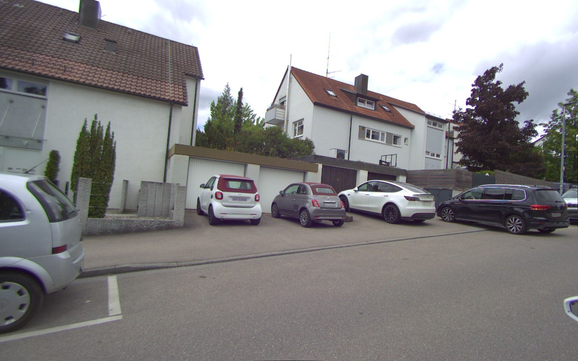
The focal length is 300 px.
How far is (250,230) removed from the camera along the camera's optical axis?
8960 mm

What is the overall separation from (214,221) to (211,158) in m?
3.86

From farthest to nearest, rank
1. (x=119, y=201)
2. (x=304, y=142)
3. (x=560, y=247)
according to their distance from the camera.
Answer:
(x=304, y=142), (x=119, y=201), (x=560, y=247)

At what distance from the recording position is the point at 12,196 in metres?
3.11

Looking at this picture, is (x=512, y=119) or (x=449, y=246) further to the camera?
(x=512, y=119)

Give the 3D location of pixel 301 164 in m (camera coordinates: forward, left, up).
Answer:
(14.07, -0.49, 0.83)

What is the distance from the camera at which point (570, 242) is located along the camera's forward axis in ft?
26.6

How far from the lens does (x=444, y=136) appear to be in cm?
2874

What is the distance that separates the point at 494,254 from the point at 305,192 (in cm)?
560

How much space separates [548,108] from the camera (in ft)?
96.9

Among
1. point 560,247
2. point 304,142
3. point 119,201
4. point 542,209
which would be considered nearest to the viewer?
point 560,247

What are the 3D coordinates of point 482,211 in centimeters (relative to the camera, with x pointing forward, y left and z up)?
(1137, -734, -106)

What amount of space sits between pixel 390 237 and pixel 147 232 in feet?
22.4

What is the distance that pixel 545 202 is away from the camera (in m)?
9.63

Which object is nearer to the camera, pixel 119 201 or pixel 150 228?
pixel 150 228

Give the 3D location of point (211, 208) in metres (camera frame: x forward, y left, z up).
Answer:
(9.00, 2.42, -0.75)

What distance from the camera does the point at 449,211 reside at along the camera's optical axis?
503 inches

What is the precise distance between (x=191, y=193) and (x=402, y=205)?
326 inches

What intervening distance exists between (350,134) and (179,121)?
42.7 feet

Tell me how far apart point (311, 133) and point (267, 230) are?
14.0m

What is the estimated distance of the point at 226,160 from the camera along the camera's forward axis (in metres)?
12.6

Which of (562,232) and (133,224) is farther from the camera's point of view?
(562,232)

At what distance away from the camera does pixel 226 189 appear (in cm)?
926
